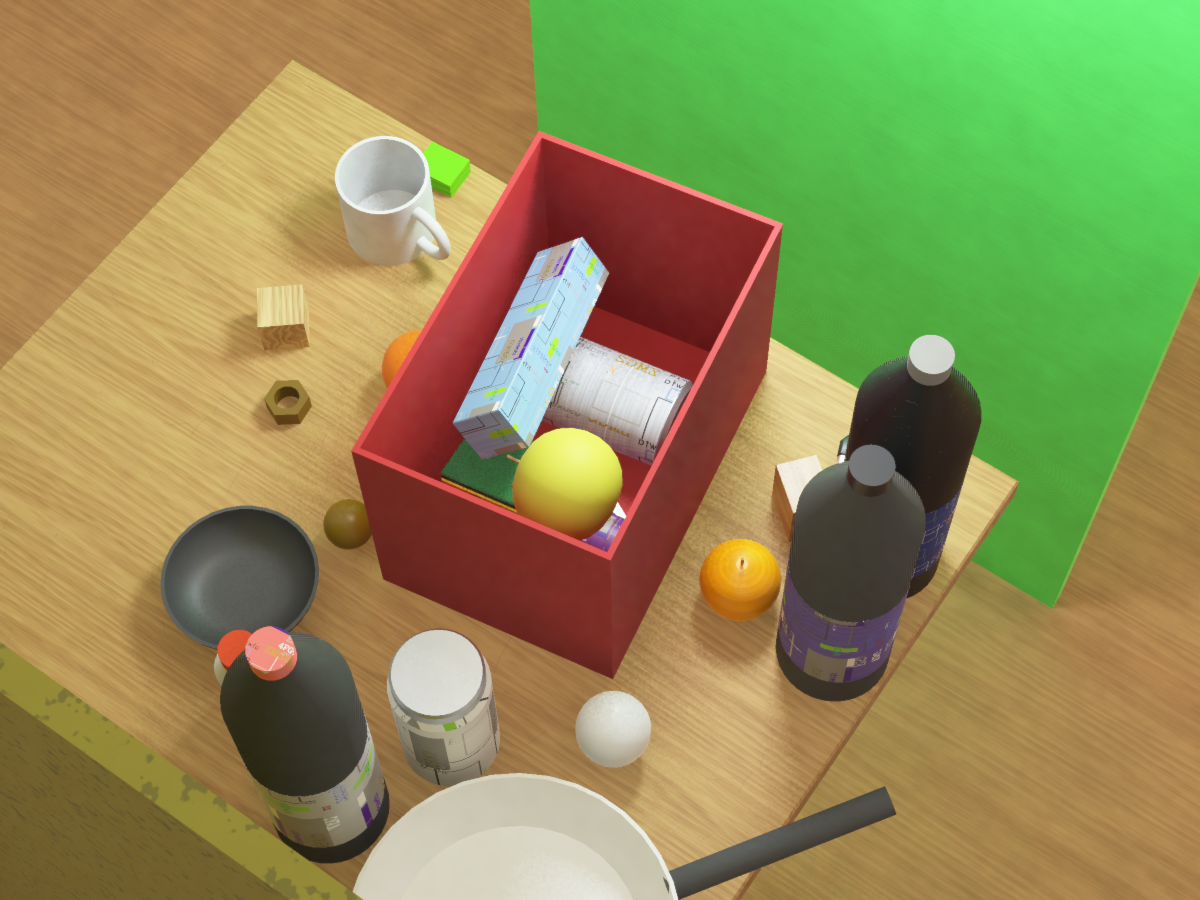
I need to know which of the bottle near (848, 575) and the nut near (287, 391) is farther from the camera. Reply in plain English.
the nut

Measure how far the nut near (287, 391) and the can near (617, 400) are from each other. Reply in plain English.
About 0.28m, straight-line.

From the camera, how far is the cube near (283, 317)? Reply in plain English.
1.78m.

